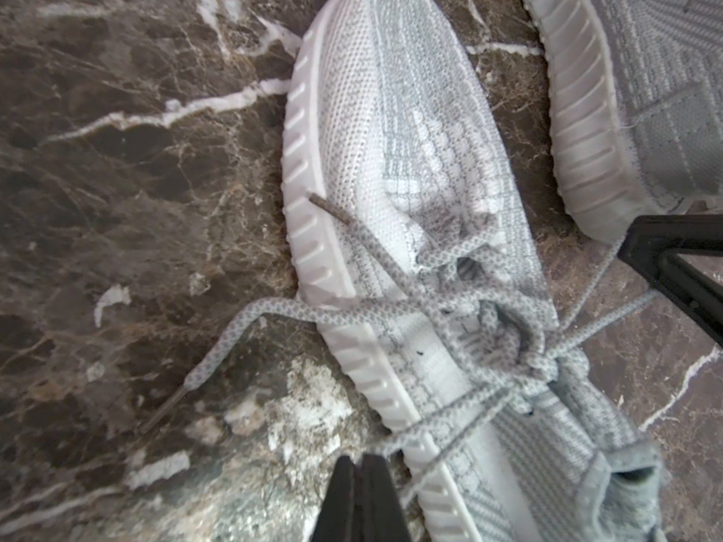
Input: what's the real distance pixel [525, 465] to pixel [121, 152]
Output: Roughly 16.4 centimetres.
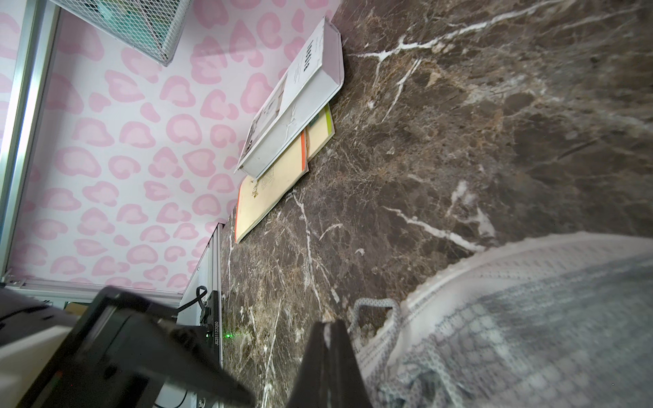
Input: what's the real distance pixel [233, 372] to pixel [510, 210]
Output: Roughly 40.5 centimetres.
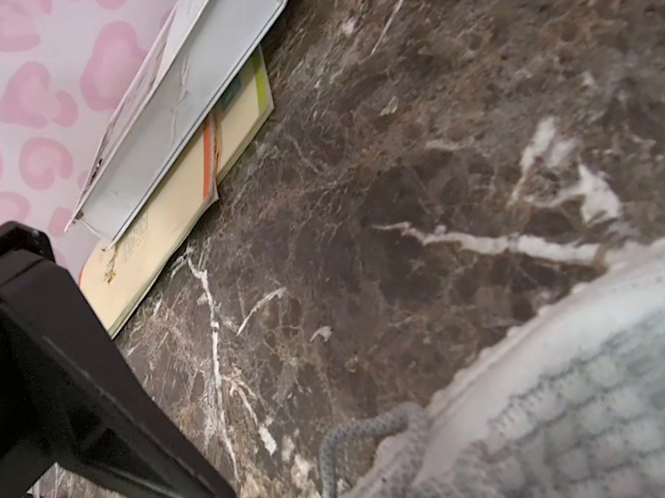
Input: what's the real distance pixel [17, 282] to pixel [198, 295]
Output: Roughly 21.6 centimetres.
